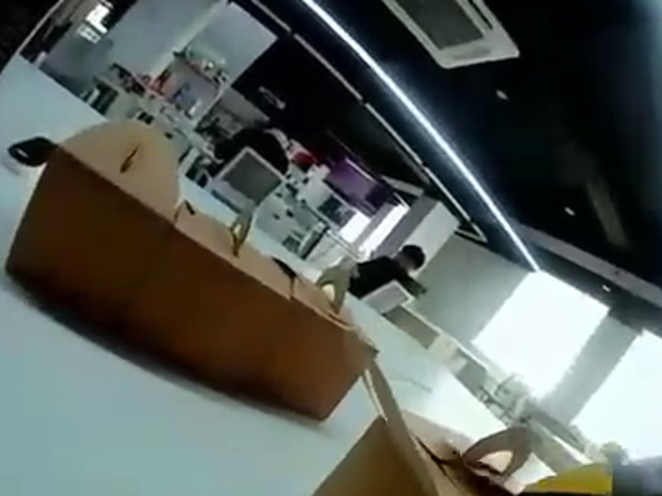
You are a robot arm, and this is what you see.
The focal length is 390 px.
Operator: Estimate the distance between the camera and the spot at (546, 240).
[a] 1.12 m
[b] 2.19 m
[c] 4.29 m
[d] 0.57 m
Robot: c
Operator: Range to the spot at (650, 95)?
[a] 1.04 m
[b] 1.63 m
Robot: b
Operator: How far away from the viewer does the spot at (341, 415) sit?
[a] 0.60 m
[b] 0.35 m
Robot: b
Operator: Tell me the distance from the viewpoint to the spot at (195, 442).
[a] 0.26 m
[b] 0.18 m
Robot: b
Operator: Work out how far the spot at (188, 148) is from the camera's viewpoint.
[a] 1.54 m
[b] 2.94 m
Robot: b
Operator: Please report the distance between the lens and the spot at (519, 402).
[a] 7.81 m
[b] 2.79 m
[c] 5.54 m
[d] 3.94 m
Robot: d
